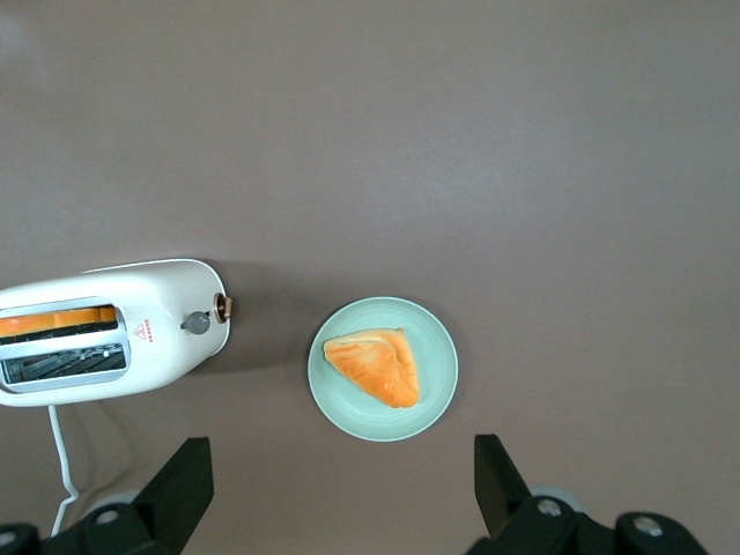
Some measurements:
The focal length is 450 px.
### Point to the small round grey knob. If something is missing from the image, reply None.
(198, 325)

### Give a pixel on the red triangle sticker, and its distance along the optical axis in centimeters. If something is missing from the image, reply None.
(141, 332), 45 centimetres

